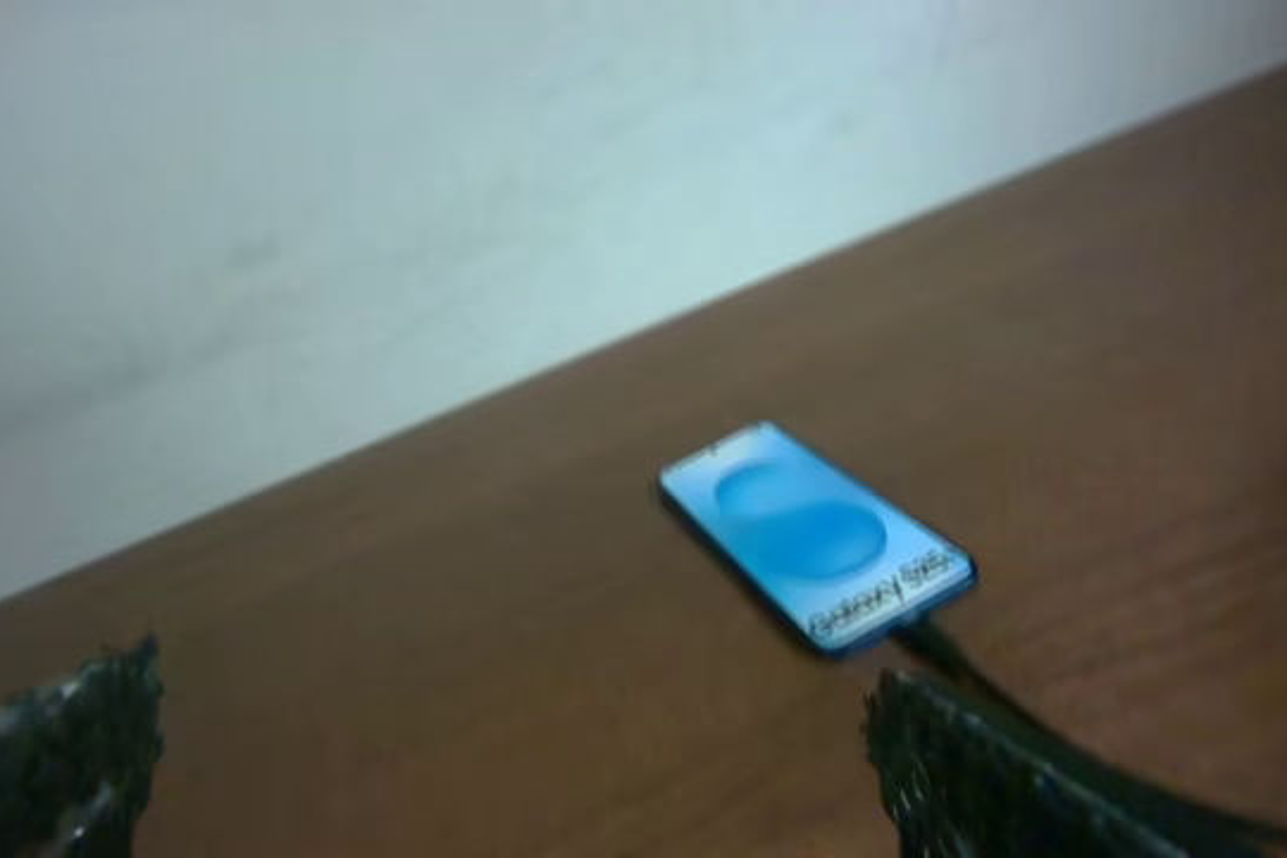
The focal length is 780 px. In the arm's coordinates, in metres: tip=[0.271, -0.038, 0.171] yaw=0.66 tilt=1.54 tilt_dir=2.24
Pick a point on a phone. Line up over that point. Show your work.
Phone: at (840, 558)
Where the gripper would land: below the picture
Error right in the picture ≈ 0.080 m
Error up in the picture ≈ 0.205 m
Picture right, in the arm's axes = (cos(yaw), sin(yaw)) = (cos(0.66), sin(0.66)) = (0.790, 0.613)
Picture up, in the arm's axes = (-sin(yaw), cos(yaw)) = (-0.613, 0.790)
Move = error right × picture right + error up × picture up = 0.080 × (0.790, 0.613) + 0.205 × (-0.613, 0.790) = (-0.062, 0.211) m
Target = tip + move = (0.271, -0.038) + (-0.062, 0.211) = (0.209, 0.173) m
Distance to move = √((-0.062)² + 0.211²) = 0.220 m
Already lined up (within 0.02 m)? 0.220 ≥ 0.02, so no
